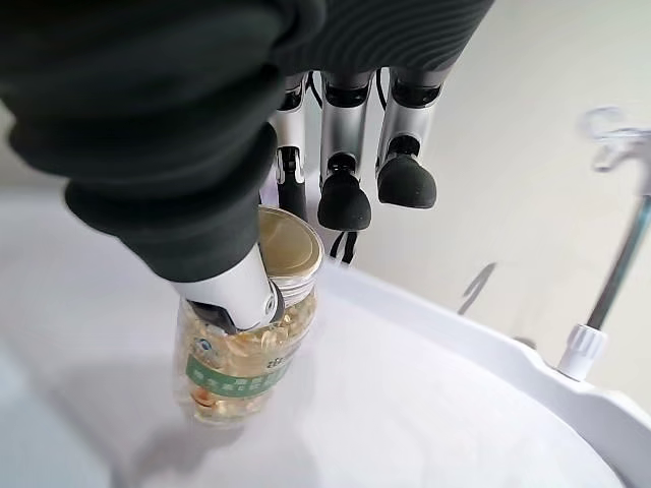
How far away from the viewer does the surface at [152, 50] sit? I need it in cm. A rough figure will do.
4
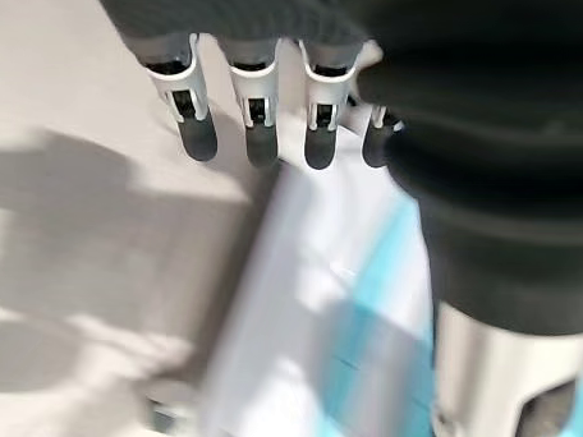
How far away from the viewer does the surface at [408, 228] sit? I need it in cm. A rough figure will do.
51
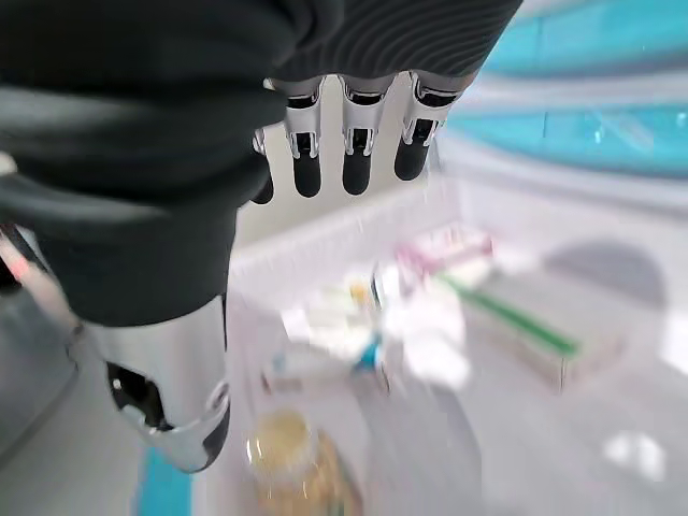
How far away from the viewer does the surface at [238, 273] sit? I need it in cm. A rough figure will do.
41
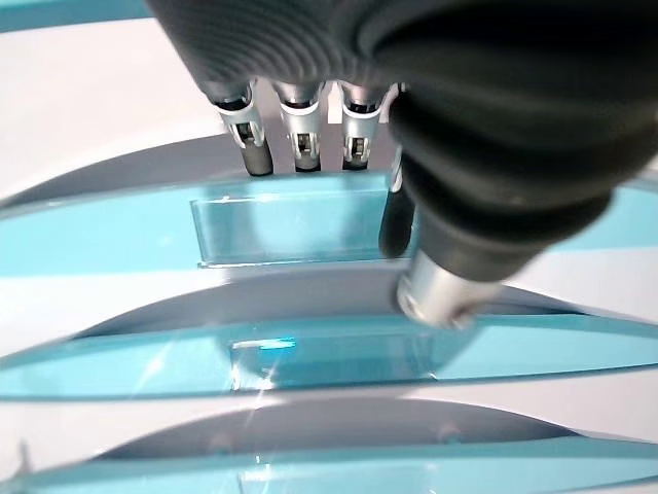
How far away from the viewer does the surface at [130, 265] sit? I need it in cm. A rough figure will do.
15
